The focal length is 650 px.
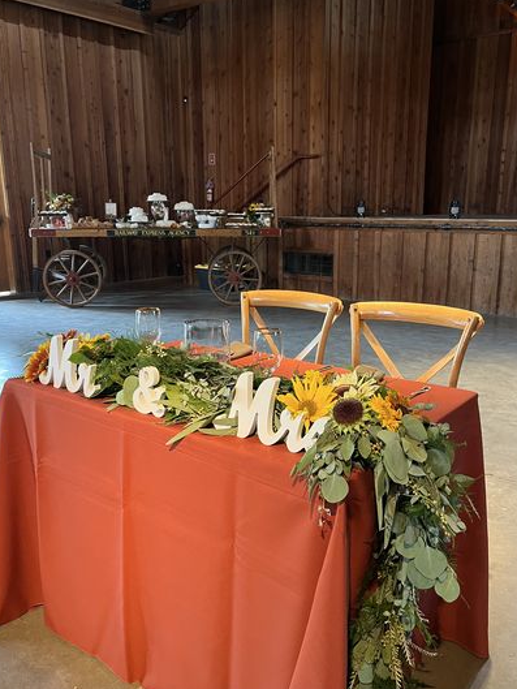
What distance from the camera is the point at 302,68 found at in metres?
8.89

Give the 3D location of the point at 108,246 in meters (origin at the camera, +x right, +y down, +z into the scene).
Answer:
(-2.21, -1.44, 9.71)

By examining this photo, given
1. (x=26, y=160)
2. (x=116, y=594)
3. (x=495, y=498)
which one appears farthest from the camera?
(x=26, y=160)

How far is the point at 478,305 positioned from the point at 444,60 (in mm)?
5085

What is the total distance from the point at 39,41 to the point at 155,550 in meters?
8.64

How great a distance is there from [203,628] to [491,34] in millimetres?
10497

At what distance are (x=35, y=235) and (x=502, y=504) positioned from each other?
601cm

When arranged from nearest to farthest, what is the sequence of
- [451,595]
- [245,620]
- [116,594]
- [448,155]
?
[451,595] < [245,620] < [116,594] < [448,155]

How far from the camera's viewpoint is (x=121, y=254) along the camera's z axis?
9.88 metres

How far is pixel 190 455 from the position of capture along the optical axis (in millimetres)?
1335

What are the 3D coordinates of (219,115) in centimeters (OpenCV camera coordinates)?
(-58, -341, 980)

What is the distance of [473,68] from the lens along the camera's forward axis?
1004cm

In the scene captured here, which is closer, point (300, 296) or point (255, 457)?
point (255, 457)

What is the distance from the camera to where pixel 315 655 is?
1.12 m

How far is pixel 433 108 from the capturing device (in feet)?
34.6

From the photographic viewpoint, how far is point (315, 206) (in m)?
9.03

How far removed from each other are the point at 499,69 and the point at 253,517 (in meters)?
10.3

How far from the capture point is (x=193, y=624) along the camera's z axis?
1445mm

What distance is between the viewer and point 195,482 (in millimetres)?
1342

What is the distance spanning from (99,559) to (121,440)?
1.23 feet

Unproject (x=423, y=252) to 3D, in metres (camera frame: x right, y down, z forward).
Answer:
(1.92, -1.07, 7.50)

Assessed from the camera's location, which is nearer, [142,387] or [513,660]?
[142,387]

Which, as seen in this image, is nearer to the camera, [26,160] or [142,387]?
[142,387]
